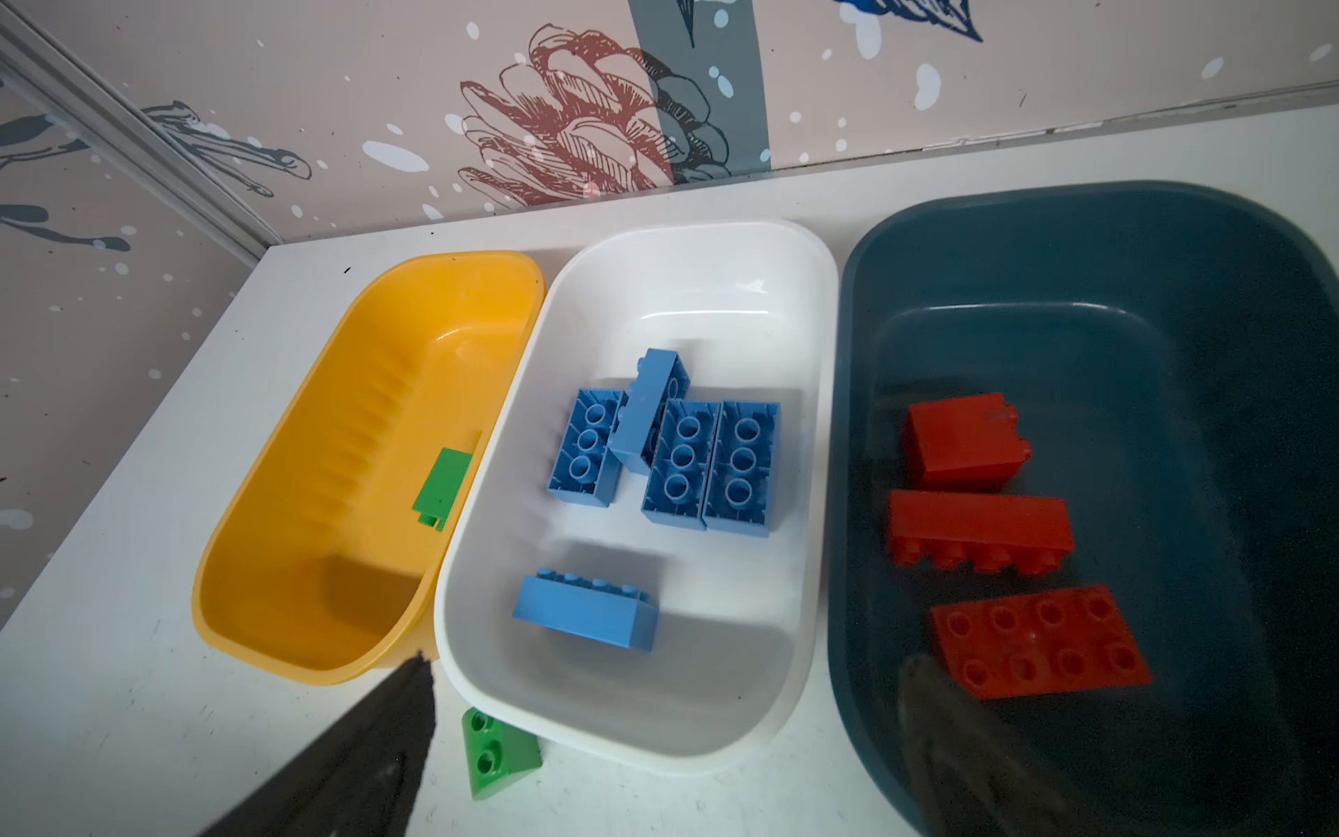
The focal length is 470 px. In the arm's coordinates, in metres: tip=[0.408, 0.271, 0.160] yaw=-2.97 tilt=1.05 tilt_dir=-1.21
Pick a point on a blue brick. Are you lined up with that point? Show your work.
Blue brick: at (611, 614)
Going straight down, the gripper lands at: (759, 702)
Error right in the image ~ -0.059 m
Error up in the image ~ 0.033 m
Image right, in the arm's axes = (cos(yaw), sin(yaw)) = (cos(-2.97), sin(-2.97)) = (-0.985, -0.171)
Image up, in the arm's axes = (-sin(yaw), cos(yaw)) = (0.171, -0.985)
Move = error right * image right + error up * image up = -0.059 * (-0.985, -0.171) + 0.033 * (0.171, -0.985) = (0.064, -0.022) m
Target = tip + move = (0.408, 0.271) + (0.064, -0.022) = (0.472, 0.249) m
Distance to move = sqrt(0.064**2 + (-0.022)**2) = 0.068 m
Lined up (within 0.02 m)? 0.068 >= 0.02, so no
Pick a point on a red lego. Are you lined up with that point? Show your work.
Red lego: at (1043, 643)
Going straight down, the gripper lands at: (759, 702)
Error right in the image ~ 0.110 m
Error up in the image ~ 0.016 m
Image right, in the arm's axes = (cos(yaw), sin(yaw)) = (cos(-2.97), sin(-2.97)) = (-0.985, -0.171)
Image up, in the arm's axes = (-sin(yaw), cos(yaw)) = (0.171, -0.985)
Move = error right * image right + error up * image up = 0.110 * (-0.985, -0.171) + 0.016 * (0.171, -0.985) = (-0.106, -0.035) m
Target = tip + move = (0.408, 0.271) + (-0.106, -0.035) = (0.302, 0.236) m
Distance to move = sqrt((-0.106)**2 + (-0.035)**2) = 0.112 m
Lined up (within 0.02 m)? 0.112 >= 0.02, so no
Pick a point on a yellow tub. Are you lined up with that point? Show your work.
Yellow tub: at (323, 556)
Going straight down, the gripper lands at: (759, 702)
Error right in the image ~ -0.281 m
Error up in the image ~ 0.082 m
Image right, in the arm's axes = (cos(yaw), sin(yaw)) = (cos(-2.97), sin(-2.97)) = (-0.985, -0.171)
Image up, in the arm's axes = (-sin(yaw), cos(yaw)) = (0.171, -0.985)
Move = error right * image right + error up * image up = -0.281 * (-0.985, -0.171) + 0.082 * (0.171, -0.985) = (0.291, -0.033) m
Target = tip + move = (0.408, 0.271) + (0.291, -0.033) = (0.699, 0.238) m
Distance to move = sqrt(0.291**2 + (-0.033)**2) = 0.293 m
Lined up (within 0.02 m)? 0.293 >= 0.02, so no
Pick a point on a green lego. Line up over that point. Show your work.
Green lego: at (499, 748)
Going straight down, the gripper lands at: (759, 702)
Error right in the image ~ -0.113 m
Error up in the image ~ -0.016 m
Image right, in the arm's axes = (cos(yaw), sin(yaw)) = (cos(-2.97), sin(-2.97)) = (-0.985, -0.171)
Image up, in the arm's axes = (-sin(yaw), cos(yaw)) = (0.171, -0.985)
Move = error right * image right + error up * image up = -0.113 * (-0.985, -0.171) + (-0.016) * (0.171, -0.985) = (0.109, 0.035) m
Target = tip + move = (0.408, 0.271) + (0.109, 0.035) = (0.517, 0.306) m
Distance to move = sqrt(0.109**2 + 0.035**2) = 0.114 m
Lined up already (within 0.02 m)? 0.114 >= 0.02, so no
